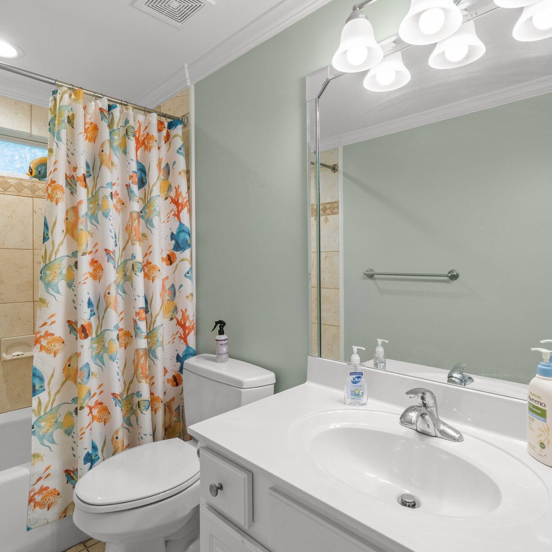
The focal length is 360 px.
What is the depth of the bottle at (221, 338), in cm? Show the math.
Edge pixels: (218, 320), (223, 362)
Actual size ~ 20.5 cm
Size in pixels = sqrt((223 - 218)**2 + (362 - 320)**2) = 42 px
Distance = focal length * actual size / size in pixels = 360 * 20.5 / 42 = 175.7 cm
